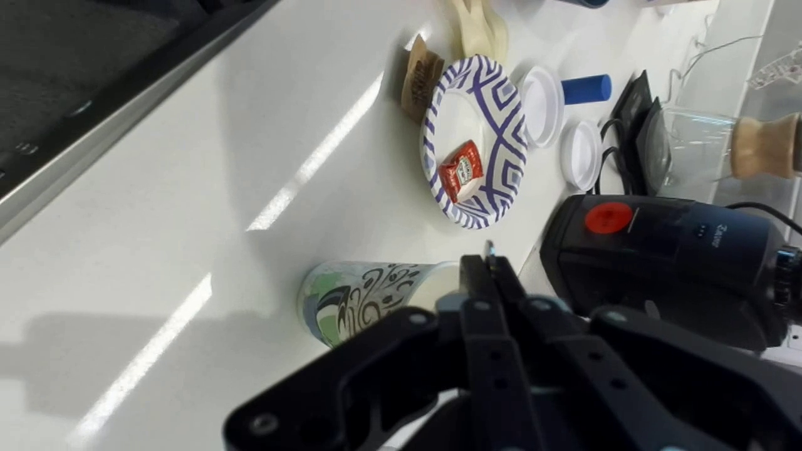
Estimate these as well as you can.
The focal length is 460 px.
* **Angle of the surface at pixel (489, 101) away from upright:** 26°
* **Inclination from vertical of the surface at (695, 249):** 14°
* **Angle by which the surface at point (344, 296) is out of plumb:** 7°
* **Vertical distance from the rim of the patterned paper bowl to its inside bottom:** 4 centimetres
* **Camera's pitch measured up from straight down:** 44°
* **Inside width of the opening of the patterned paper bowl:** 14 centimetres
